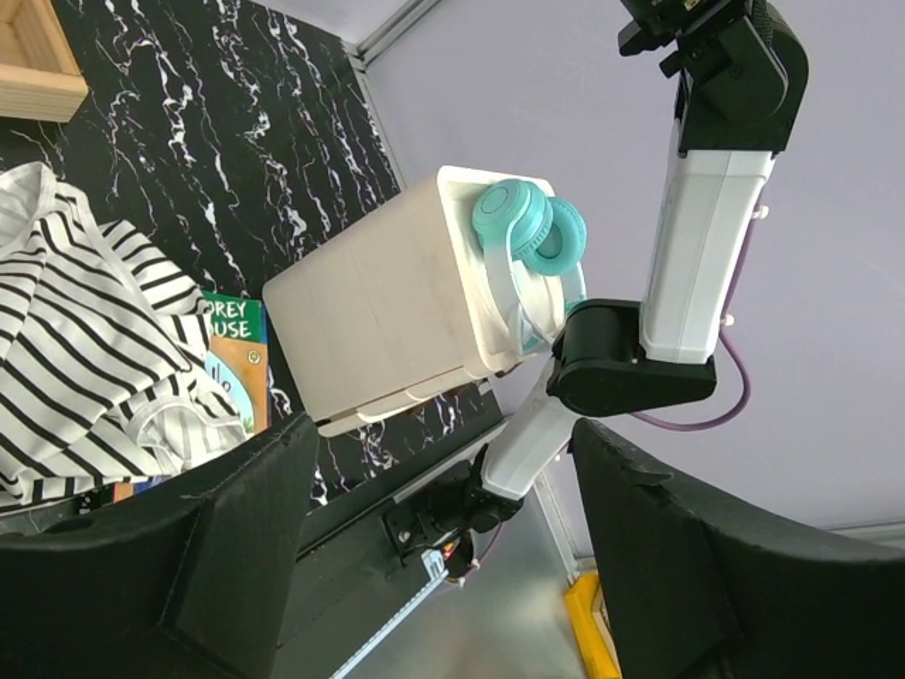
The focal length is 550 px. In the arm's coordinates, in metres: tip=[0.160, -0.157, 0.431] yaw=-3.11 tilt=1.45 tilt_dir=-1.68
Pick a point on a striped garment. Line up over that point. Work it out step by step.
Striped garment: at (111, 399)
Where the gripper would land: left of the picture
Error right in the picture ≈ 0.007 m
Error up in the picture ≈ 0.099 m
Picture right, in the arm's axes = (cos(yaw), sin(yaw)) = (cos(-3.11), sin(-3.11)) = (-1.000, -0.032)
Picture up, in the arm's axes = (-sin(yaw), cos(yaw)) = (0.032, -1.000)
Move = error right × picture right + error up × picture up = 0.007 × (-1.000, -0.032) + 0.099 × (0.032, -1.000) = (-0.004, -0.099) m
Goal = tip + move = (0.160, -0.157) + (-0.004, -0.099) = (0.156, -0.256) m
Distance to move = √((-0.004)² + (-0.099)²) = 0.099 m
Lined up to begin with (within 0.02 m)? 0.099 ≥ 0.02, so no
